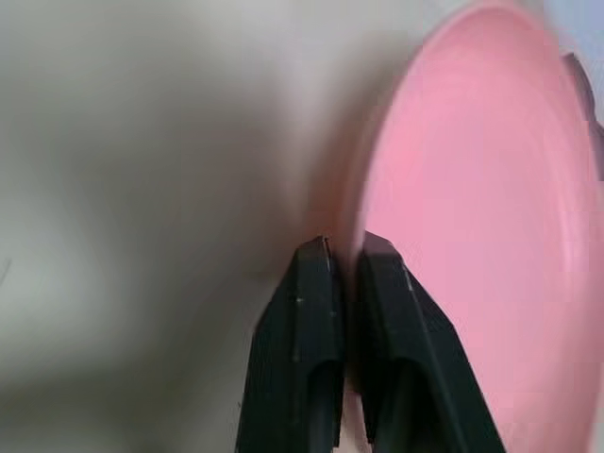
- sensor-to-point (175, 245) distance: 9 cm
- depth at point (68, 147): 8 cm
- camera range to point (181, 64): 10 cm
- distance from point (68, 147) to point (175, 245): 3 cm
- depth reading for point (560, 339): 19 cm
